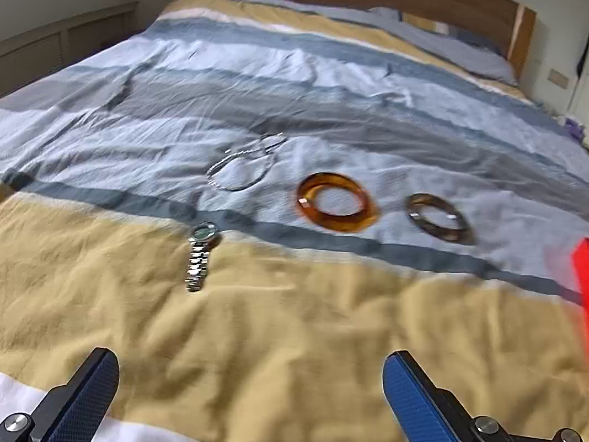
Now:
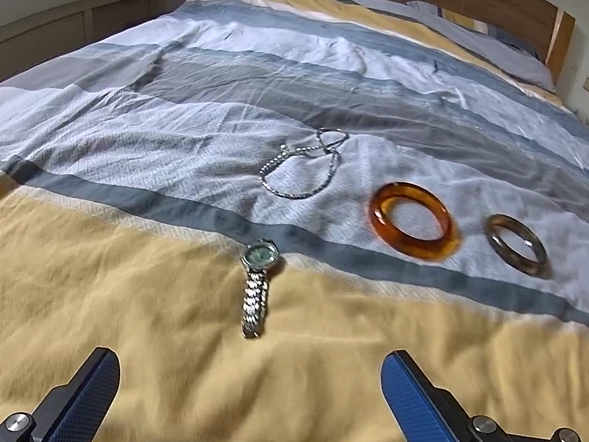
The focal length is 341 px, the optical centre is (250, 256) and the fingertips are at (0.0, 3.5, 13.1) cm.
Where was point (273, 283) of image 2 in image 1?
[212, 252]
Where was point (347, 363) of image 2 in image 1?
[262, 304]
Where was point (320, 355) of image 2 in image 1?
[242, 299]
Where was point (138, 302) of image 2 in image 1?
[110, 269]
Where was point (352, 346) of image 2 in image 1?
[268, 292]
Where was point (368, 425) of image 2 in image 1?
[279, 348]
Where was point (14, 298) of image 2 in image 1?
[15, 275]
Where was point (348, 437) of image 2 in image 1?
[265, 358]
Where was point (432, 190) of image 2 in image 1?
[355, 177]
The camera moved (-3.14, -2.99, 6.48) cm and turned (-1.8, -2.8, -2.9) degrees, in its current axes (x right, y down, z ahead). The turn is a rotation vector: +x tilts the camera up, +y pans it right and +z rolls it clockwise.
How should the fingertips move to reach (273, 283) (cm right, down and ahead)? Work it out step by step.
Same point in image 1: (212, 252)
Lens distortion: small
Corrected for the turn = (212, 252) rotated by (1.8, 2.8, 2.9) degrees = (229, 240)
Disparity in x = 229 - 273 = -44 px
Pixels from centre = 229 - 250 = -21 px
Depth = (focal length · move right - pixels from centre · move ahead) / disparity = (341 · (-3.14) - (-21) · 6.48) / (-44) = (-1070.74 - (-136.08)) / (-44) = -934.66 / (-44) = 21.2 cm
Right of the camera = (x - centre x) · depth / focal length = (273 - 250) · 21.2 / 341 = 1.4 cm
Down from the camera = (y - centre y) · depth / focal length = (283 - 256) · 21.2 / 341 = 1.7 cm
From the fingertips = (right, down, depth) - fingertips = (1.4, 1.7, 21.2) - (0.0, 3.5, 13.1) = (1.4, -1.8, 8.1) cm
Between the fingers? no
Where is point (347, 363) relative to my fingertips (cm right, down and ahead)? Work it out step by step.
Same point in image 1: (262, 304)
Lens distortion: small
Corrected for the turn = (262, 304) rotated by (1.8, 2.8, 2.9) degrees = (276, 294)
Disparity in x = 276 - 347 = -71 px
Pixels from centre = 276 - 250 = 26 px
Depth = (focal length · move right - pixels from centre · move ahead) / disparity = (341 · (-3.14) - 26 · 6.48) / (-71) = (-1070.74 - 168.48) / (-71) = -1239.22 / (-71) = 17.5 cm
Right of the camera ≈ 5.3 cm
Down from the camera ≈ 5.8 cm
From the fingertips = (right, down, depth) - fingertips = (5.3, 5.8, 17.5) - (0.0, 3.5, 13.1) = (5.3, 2.3, 4.4) cm
Between the fingers? no
